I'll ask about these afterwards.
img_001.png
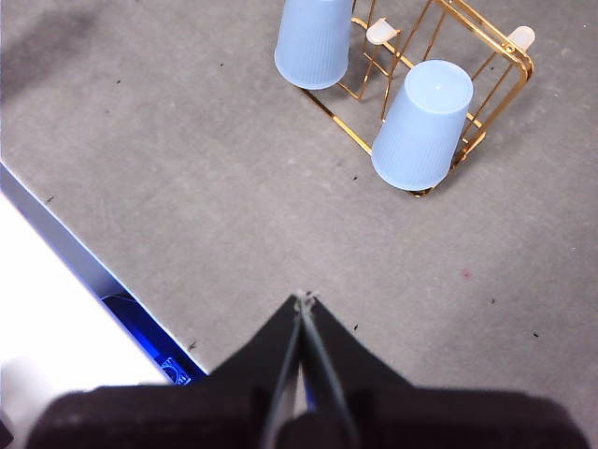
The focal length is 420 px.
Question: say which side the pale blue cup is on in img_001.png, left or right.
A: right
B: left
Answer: A

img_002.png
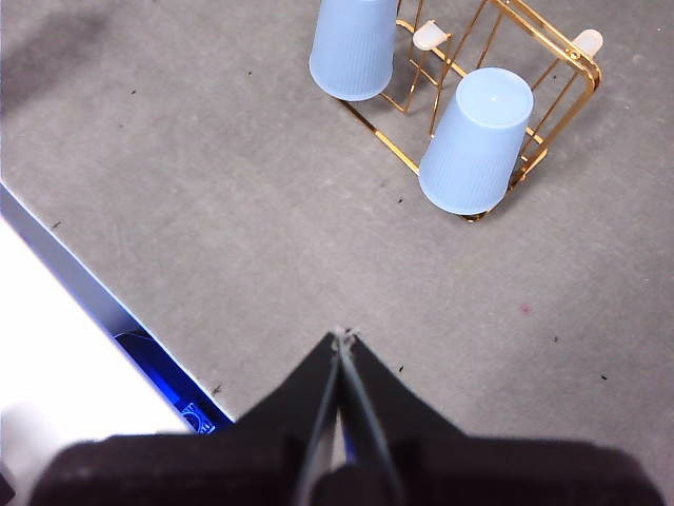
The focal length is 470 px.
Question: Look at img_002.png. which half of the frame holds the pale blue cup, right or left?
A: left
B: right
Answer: B

